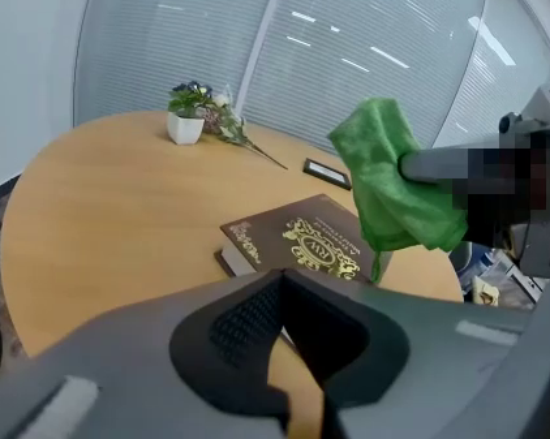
depth to the book seen at x=288, y=237 ... 22 centimeters.
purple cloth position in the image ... No purple cloth in this image.
